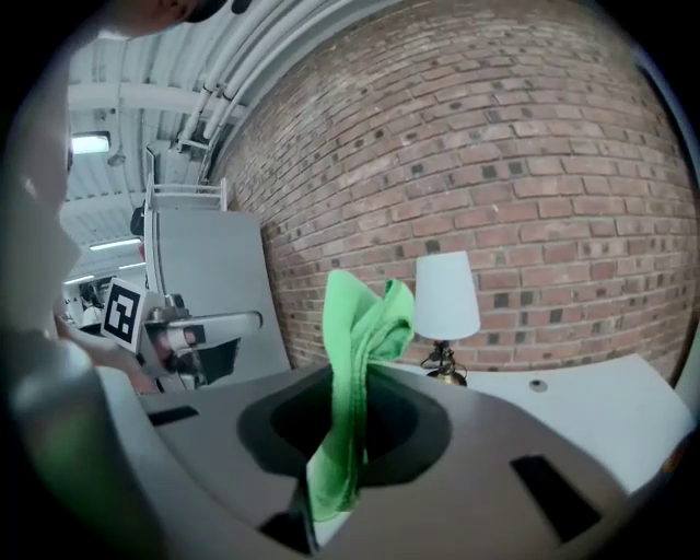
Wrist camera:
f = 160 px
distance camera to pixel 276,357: 82.8 centimeters
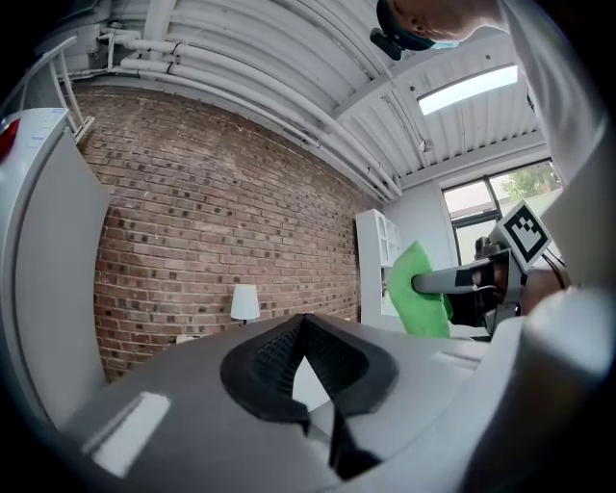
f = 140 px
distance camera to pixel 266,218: 104.0 centimeters
